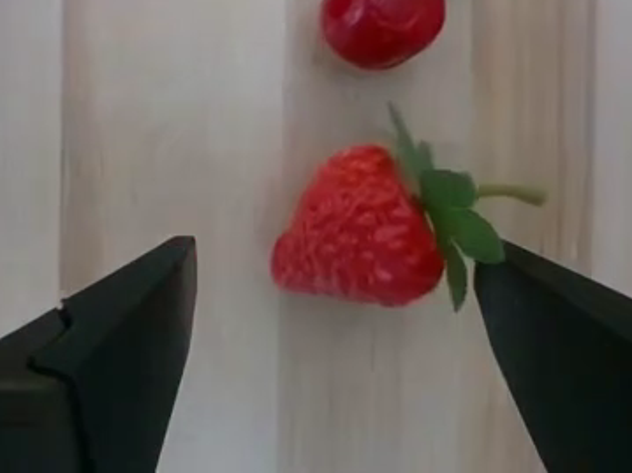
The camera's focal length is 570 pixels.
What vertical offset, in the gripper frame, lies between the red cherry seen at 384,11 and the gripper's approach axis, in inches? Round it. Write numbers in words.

Up: two inches

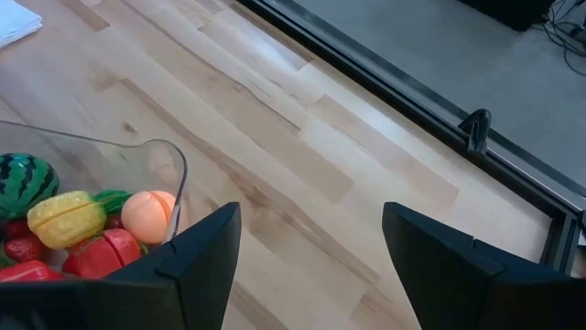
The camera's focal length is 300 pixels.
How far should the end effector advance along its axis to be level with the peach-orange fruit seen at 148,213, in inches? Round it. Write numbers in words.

Six inches

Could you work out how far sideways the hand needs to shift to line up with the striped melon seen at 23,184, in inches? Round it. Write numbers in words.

Left: ten inches

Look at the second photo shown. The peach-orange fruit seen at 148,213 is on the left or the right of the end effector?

Left

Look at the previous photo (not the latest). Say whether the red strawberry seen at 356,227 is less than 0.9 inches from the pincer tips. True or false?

True

